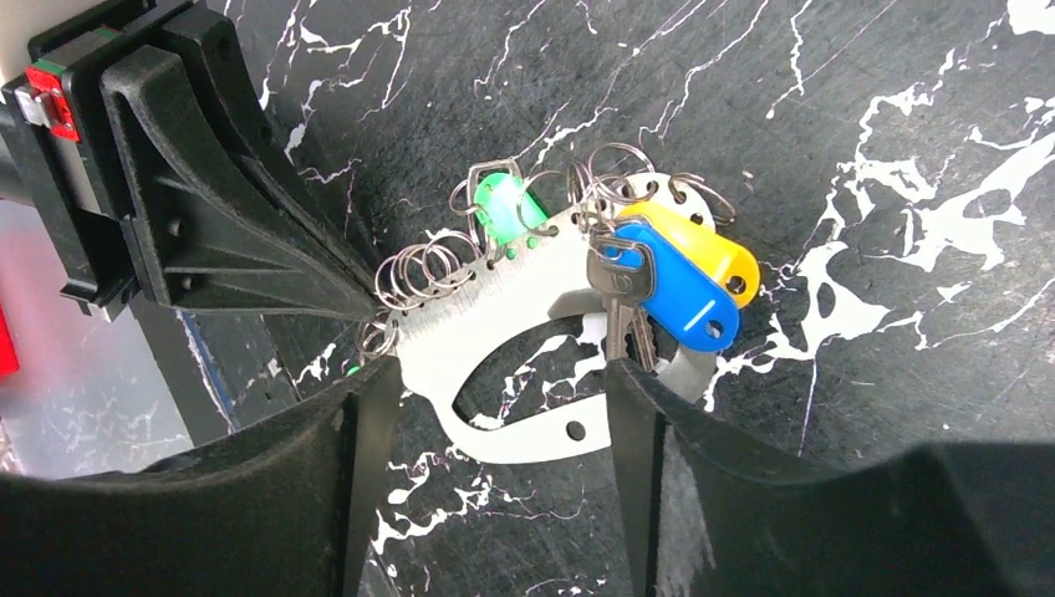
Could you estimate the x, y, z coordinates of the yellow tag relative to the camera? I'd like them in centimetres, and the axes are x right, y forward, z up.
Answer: [5.4, 15.2, 1.3]
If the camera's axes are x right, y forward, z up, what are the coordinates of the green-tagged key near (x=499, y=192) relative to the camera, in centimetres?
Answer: [-1.1, 19.9, 4.1]
